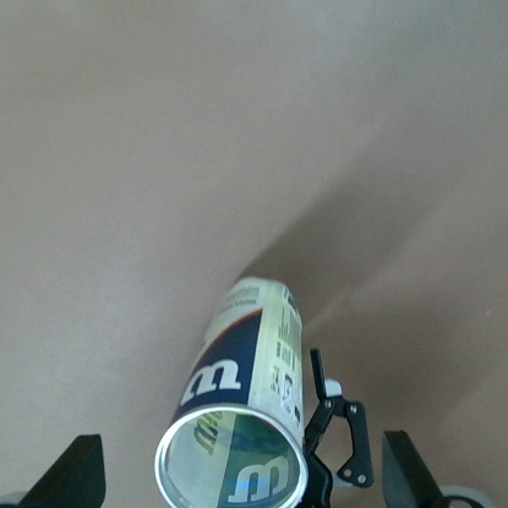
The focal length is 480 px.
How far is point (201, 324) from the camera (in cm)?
41.7
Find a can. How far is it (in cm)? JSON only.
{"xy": [233, 481], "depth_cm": 24.6}
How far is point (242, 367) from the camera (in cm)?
24.9
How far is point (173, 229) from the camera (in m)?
0.397
